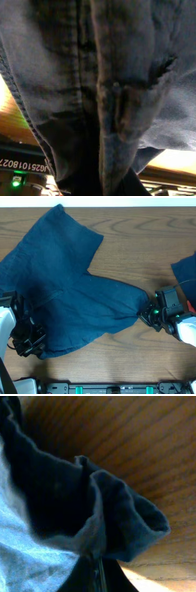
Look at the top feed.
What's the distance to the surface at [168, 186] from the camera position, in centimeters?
29.1 cm or so.
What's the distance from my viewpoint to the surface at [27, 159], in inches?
It's roughly 6.7 in from the lens.
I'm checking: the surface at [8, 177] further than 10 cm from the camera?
Yes
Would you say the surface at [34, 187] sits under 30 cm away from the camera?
Yes
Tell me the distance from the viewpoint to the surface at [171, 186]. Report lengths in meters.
Somewhere near 0.293 m.
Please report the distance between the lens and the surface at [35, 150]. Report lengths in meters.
0.176 m or so.
